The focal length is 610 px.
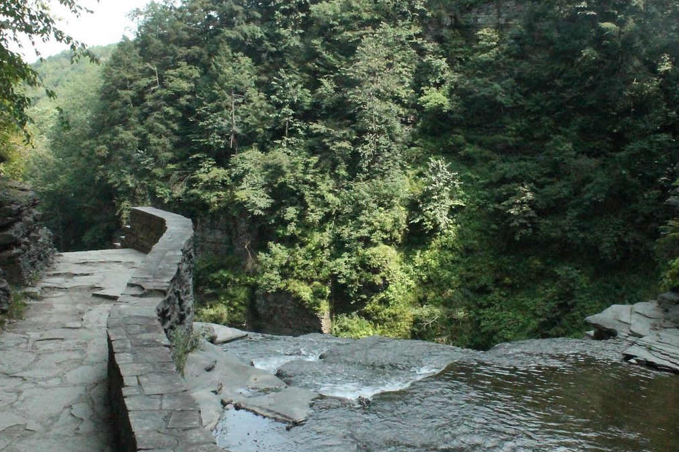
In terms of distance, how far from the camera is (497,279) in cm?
1596

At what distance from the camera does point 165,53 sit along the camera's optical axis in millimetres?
24797

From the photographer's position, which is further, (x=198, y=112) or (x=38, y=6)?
(x=198, y=112)

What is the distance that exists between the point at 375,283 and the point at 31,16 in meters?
11.6

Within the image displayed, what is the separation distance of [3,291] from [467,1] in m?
20.9

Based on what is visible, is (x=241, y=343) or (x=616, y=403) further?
(x=241, y=343)

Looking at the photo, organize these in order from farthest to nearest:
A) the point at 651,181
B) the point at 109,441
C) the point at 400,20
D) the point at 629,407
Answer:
the point at 400,20
the point at 651,181
the point at 629,407
the point at 109,441

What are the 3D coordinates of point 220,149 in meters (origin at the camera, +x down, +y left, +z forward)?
(-2.65, 4.10, 21.72)

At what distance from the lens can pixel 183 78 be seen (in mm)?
23825

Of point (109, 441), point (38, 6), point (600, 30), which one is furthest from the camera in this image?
point (600, 30)

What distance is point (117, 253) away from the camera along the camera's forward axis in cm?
1025

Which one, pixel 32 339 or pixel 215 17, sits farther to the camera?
pixel 215 17

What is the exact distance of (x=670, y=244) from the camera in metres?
8.59

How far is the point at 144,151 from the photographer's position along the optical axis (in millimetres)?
23028

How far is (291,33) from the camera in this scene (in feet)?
73.7

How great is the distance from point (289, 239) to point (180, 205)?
5148 millimetres

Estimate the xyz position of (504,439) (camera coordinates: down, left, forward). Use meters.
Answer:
(1.71, -1.32, 4.76)

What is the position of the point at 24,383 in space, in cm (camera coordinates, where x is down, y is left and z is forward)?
(124, 248, 502)

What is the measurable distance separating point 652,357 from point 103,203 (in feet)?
79.1

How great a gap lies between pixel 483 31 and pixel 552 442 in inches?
694

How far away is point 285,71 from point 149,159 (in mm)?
5940

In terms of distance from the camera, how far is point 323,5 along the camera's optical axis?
2123 centimetres

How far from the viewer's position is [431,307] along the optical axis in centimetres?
1601
